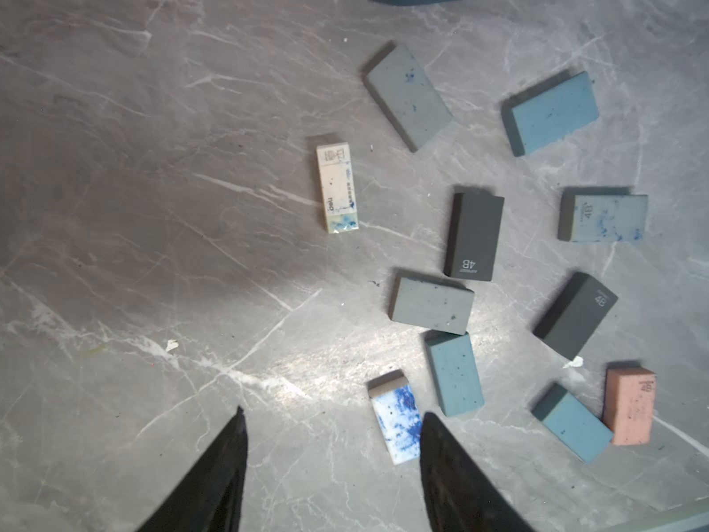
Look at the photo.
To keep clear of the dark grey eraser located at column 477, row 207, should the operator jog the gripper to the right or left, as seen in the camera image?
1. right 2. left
2.
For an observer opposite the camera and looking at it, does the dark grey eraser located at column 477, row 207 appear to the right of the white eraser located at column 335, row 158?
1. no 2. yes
1.
